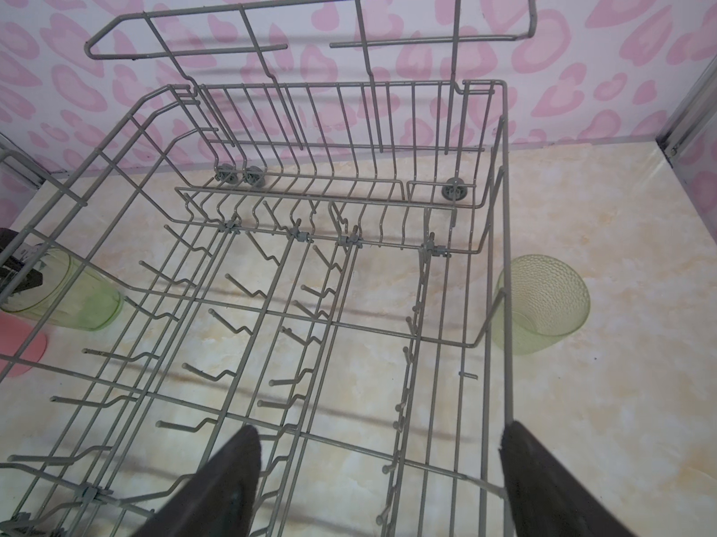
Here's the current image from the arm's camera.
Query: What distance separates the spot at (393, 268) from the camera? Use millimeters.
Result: Approximately 409 millimeters.
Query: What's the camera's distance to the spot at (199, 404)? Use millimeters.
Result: 366 millimeters.
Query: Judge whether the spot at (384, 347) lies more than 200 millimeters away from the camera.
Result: yes
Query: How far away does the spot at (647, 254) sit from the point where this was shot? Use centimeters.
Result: I'd estimate 36 centimeters.
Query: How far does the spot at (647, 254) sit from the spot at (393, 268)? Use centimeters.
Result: ~32 centimeters
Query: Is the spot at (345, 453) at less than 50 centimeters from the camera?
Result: yes
